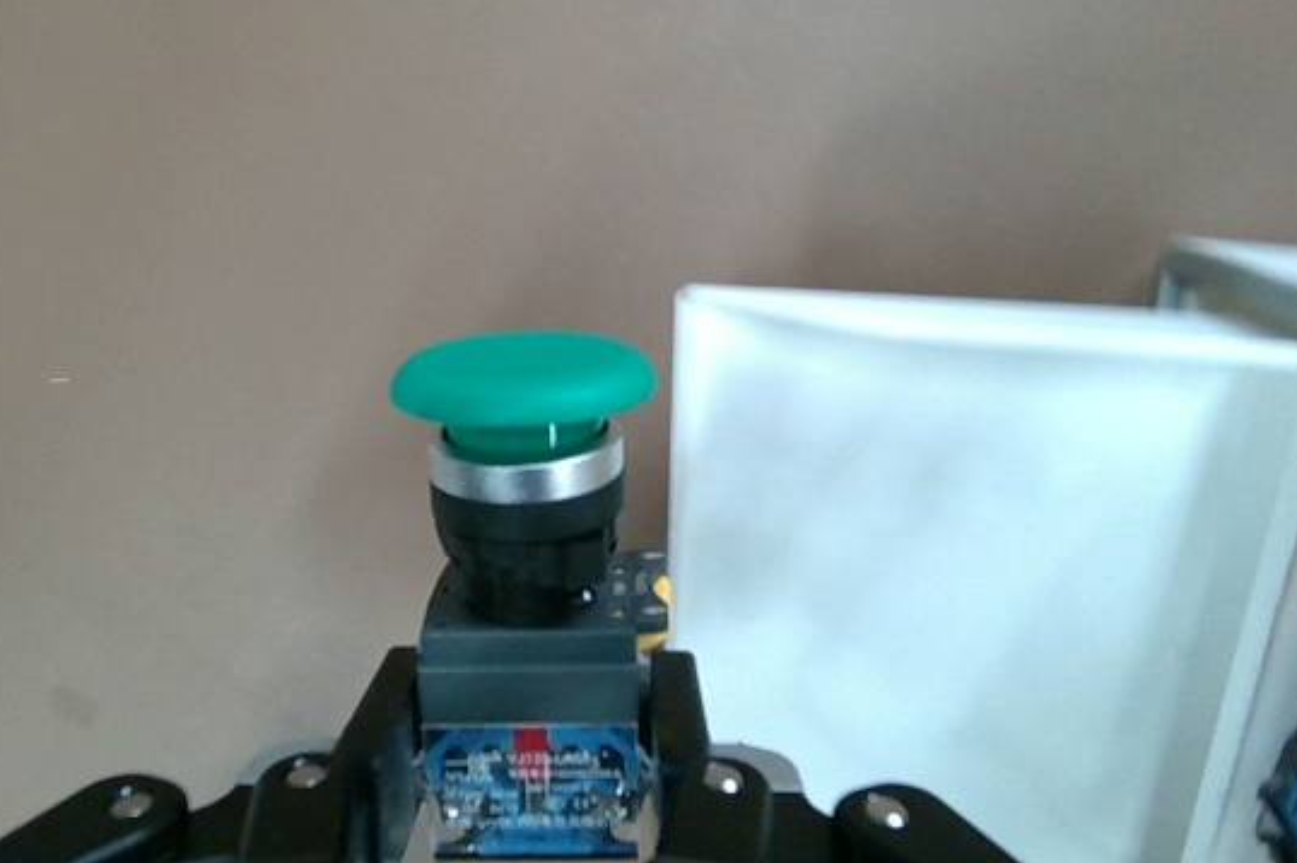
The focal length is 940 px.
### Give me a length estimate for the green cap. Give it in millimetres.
39 mm

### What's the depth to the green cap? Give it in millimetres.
132 mm

